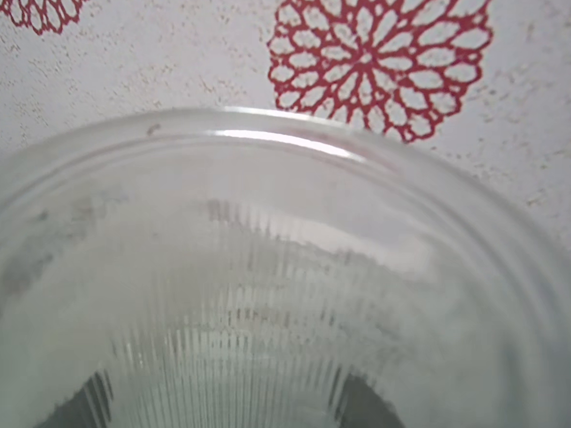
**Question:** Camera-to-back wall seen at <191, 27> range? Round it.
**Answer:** About 31cm

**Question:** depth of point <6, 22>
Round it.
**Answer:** About 34cm

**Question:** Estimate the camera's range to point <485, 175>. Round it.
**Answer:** About 32cm

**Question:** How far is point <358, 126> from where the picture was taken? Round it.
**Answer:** About 32cm

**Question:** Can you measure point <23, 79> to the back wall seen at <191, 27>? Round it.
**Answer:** About 26cm

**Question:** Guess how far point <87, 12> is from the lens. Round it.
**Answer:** About 32cm

